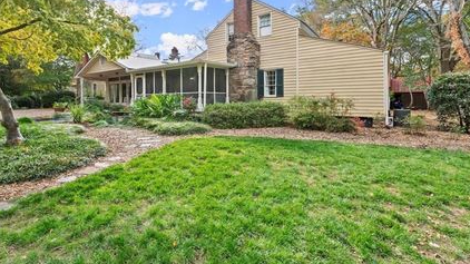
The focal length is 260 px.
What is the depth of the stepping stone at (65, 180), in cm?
437.3
